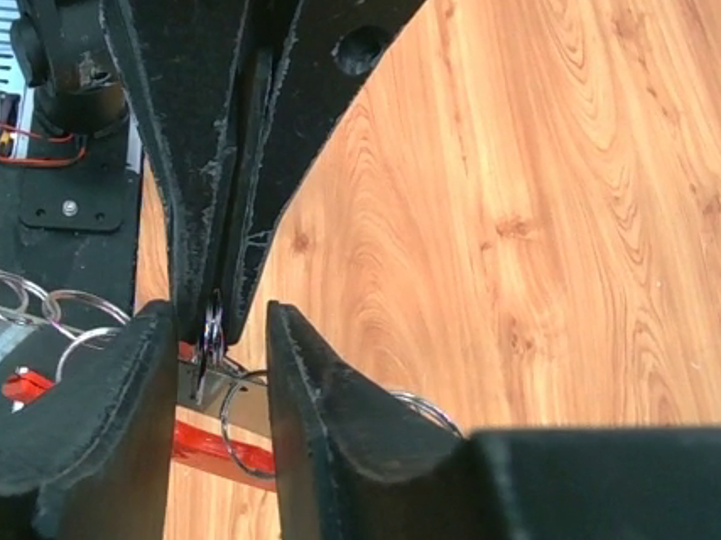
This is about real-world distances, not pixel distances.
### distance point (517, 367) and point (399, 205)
14.3 cm

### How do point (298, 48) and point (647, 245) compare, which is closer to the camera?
point (298, 48)

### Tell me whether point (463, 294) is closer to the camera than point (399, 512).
no

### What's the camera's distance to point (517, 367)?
53.8 cm

